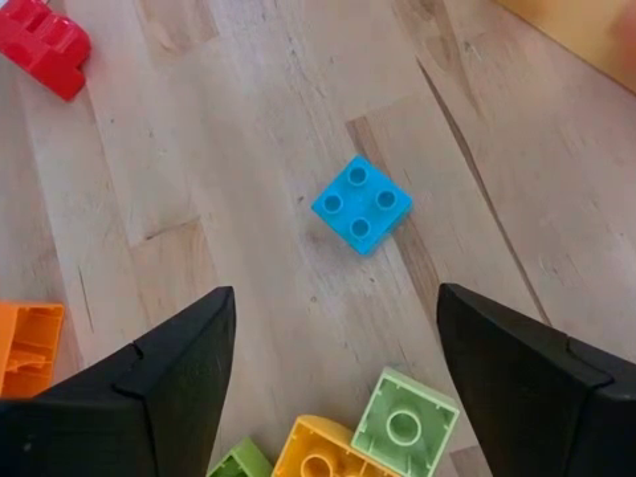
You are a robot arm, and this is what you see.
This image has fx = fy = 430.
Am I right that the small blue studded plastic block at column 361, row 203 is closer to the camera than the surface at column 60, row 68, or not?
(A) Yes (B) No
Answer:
(A) Yes
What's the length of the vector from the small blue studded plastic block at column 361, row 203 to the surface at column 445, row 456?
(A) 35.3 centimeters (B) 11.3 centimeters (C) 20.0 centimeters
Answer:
(B) 11.3 centimeters
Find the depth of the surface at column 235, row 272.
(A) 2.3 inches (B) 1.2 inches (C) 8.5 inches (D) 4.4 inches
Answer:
(C) 8.5 inches
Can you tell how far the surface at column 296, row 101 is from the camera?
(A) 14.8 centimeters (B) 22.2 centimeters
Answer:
(B) 22.2 centimeters
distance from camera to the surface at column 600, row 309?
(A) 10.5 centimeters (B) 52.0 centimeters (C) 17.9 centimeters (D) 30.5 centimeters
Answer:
(C) 17.9 centimeters
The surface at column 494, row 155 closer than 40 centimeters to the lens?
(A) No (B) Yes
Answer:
(B) Yes
